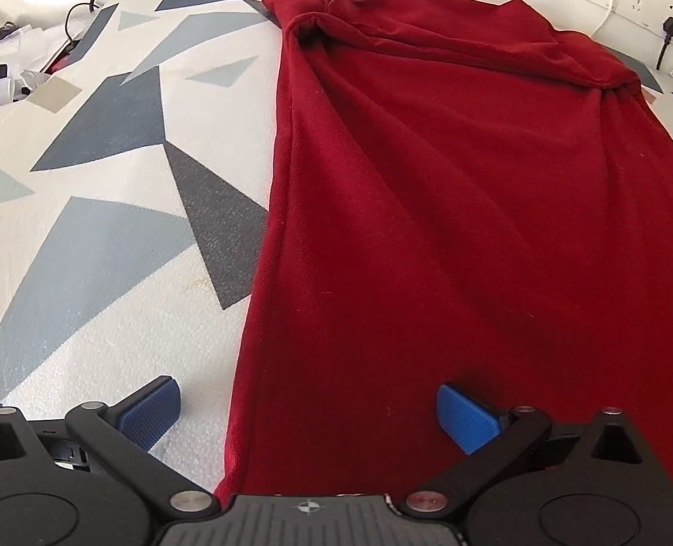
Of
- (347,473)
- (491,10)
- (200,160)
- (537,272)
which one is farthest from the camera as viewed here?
(491,10)

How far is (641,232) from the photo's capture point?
218 millimetres

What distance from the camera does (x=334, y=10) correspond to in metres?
0.30

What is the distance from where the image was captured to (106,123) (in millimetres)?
250

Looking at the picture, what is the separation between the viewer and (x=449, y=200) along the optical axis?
0.684 feet

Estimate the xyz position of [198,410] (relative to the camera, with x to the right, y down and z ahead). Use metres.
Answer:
(-0.053, 0.053, 0.143)

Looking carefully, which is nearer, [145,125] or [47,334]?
[47,334]

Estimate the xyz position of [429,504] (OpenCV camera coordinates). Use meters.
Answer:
(0.017, 0.039, 0.060)

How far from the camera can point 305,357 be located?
155 millimetres

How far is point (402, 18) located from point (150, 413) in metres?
0.37

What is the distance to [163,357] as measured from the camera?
0.507ft

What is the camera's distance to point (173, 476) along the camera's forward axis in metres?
0.06

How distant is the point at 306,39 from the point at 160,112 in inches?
5.14

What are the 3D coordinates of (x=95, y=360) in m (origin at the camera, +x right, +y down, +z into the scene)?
(-0.103, 0.037, 0.148)

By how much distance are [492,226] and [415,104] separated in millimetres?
108

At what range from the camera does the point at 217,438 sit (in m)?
0.14

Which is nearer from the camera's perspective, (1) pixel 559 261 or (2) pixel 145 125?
(1) pixel 559 261

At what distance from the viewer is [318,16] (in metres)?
0.28

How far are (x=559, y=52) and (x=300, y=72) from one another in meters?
0.27

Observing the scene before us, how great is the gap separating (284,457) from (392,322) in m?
0.07

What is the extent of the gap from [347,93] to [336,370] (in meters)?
0.18

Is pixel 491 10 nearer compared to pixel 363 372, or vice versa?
pixel 363 372

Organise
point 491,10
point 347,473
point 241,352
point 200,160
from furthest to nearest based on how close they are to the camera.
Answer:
1. point 491,10
2. point 200,160
3. point 241,352
4. point 347,473
